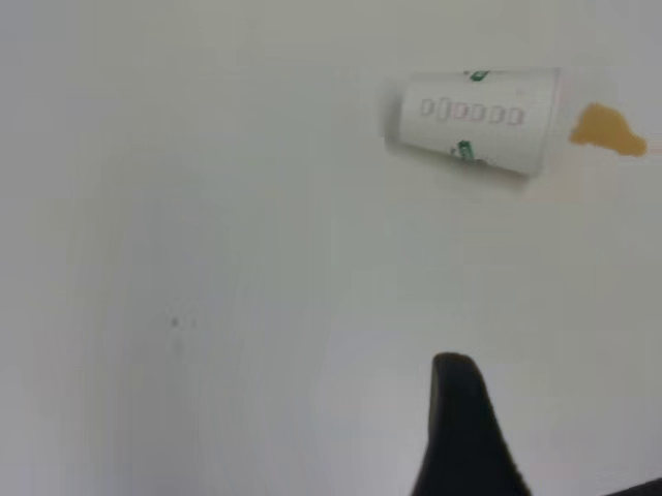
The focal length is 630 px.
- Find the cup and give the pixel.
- [476, 120]
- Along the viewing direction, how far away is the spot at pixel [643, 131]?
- 23.4 inches
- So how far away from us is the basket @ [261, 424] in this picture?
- I can't see the basket here.
